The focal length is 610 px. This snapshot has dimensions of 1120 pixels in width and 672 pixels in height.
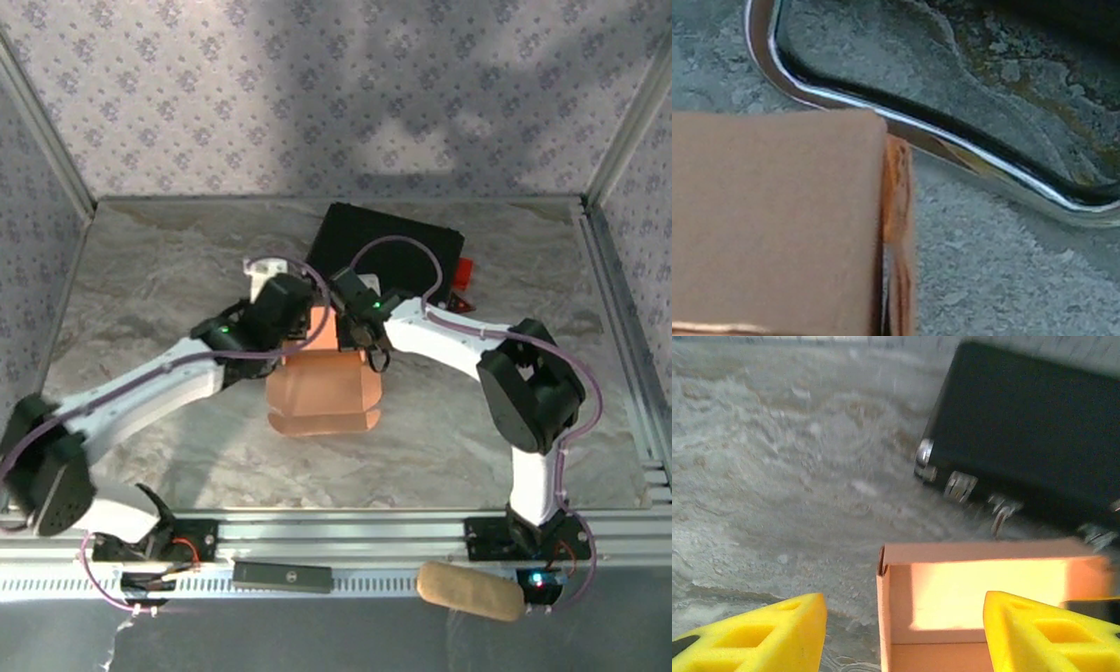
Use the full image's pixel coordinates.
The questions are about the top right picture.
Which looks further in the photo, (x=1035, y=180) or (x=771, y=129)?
(x=1035, y=180)

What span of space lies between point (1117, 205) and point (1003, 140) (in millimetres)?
32

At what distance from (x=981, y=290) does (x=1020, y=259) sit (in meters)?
0.012

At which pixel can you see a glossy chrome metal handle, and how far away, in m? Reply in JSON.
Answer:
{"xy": [987, 164], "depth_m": 0.144}

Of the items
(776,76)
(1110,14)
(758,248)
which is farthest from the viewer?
(776,76)

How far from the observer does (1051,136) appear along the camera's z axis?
15.5 centimetres

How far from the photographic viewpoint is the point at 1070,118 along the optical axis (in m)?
0.156

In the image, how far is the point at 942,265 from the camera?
14.9 cm

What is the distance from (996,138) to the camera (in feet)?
0.478

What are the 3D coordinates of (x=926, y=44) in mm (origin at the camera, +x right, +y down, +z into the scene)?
(8, -31, 158)

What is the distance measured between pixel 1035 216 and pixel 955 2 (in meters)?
0.058

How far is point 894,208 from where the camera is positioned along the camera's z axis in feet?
0.227

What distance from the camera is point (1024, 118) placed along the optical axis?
0.510 ft

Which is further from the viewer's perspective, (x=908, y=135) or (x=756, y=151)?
(x=908, y=135)

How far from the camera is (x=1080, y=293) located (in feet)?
0.488

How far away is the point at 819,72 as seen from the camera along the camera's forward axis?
0.149m

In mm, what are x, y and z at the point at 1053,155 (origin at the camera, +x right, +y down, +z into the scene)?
(39, -3, 154)

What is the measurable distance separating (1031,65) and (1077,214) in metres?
0.040
